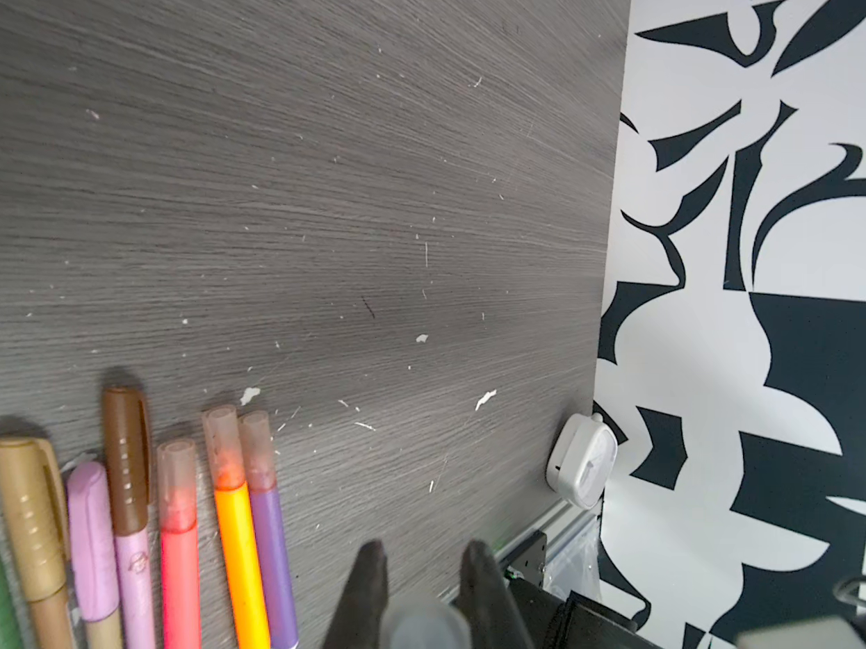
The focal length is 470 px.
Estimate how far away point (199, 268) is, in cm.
21.4
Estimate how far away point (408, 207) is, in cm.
31.6
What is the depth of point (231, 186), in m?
0.22
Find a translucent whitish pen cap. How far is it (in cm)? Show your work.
Pixel: (178, 453)
Edge pixels: (175, 440), (175, 532)
Span in pixels = 532 − 440 = 92 px
Physical span ≈ 3.8 cm
Distance = focal length × physical span / span in pixels = 470 × 3.8 / 92 = 19.4 cm
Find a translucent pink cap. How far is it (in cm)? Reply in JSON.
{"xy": [257, 438], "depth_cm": 23.4}
